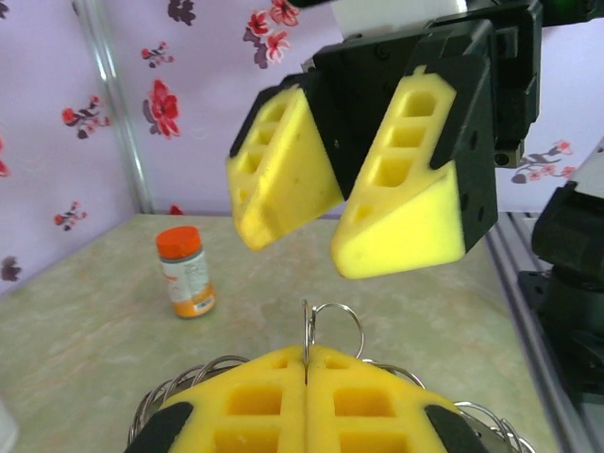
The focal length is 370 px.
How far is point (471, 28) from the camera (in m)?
0.11
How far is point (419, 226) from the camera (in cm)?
10.1
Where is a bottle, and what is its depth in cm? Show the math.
Position in the image: (179, 244)
Opposite edges: (175, 227), (197, 315)
Apparent size = sqrt((197 - 175)**2 + (315 - 227)**2) = 91 px
True size ~ 11.3 cm
Depth = focal length * true size / apparent size = 370 * 11.3 / 91 = 45.9 cm
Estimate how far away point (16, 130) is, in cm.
59.4
